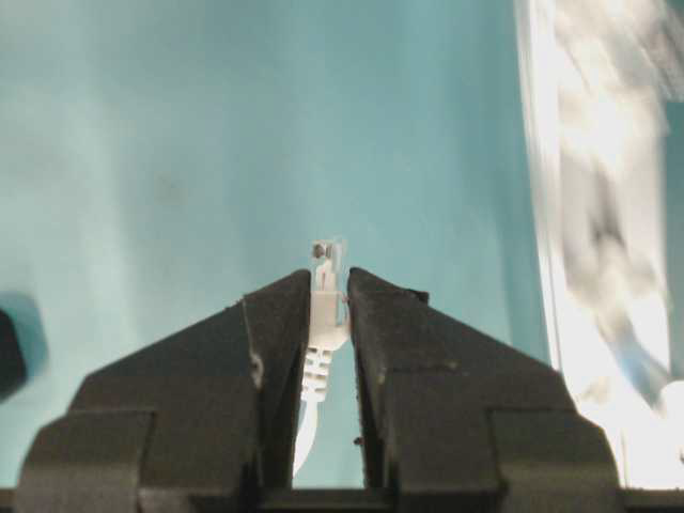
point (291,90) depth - 0.219m
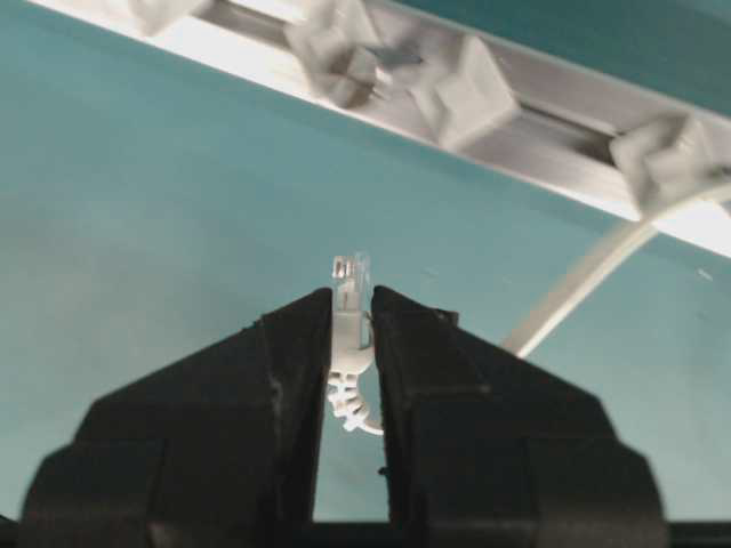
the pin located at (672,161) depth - 0.166m
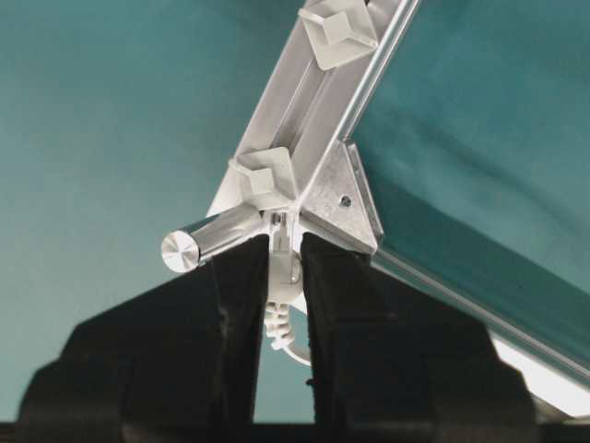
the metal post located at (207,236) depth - 0.168m
